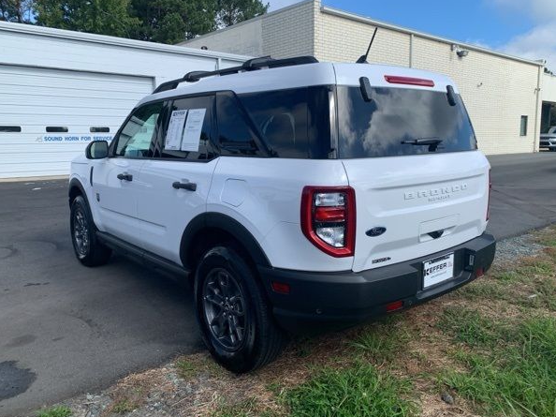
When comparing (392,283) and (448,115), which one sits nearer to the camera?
(392,283)

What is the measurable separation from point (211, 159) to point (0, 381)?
6.69 feet

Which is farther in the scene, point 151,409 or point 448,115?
point 448,115

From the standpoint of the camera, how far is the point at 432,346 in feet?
11.2

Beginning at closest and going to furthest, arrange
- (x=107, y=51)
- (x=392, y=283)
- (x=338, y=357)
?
1. (x=392, y=283)
2. (x=338, y=357)
3. (x=107, y=51)

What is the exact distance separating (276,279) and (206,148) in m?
1.22

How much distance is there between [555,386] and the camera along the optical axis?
8.95 ft

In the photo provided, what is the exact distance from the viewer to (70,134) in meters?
14.8

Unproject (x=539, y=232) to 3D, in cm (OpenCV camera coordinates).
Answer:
(397, 37, 707)

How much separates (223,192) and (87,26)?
28208 millimetres

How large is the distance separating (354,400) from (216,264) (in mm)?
1216

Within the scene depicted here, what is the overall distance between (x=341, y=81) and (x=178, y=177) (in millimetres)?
1492

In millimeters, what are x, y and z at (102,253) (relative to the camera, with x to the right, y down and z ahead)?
(-2053, 525, 5498)

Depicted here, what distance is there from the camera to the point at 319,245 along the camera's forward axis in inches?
101

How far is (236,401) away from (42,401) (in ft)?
3.96

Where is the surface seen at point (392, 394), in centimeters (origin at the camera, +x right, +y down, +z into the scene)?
(67, 108, 273)

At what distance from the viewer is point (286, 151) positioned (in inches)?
110

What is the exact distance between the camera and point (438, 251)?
3.12 meters

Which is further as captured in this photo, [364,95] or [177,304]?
[177,304]

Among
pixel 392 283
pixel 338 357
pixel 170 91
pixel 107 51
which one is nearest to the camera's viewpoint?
pixel 392 283

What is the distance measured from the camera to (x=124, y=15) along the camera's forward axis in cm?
2755

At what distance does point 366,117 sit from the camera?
284 cm

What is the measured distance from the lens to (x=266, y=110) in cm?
301
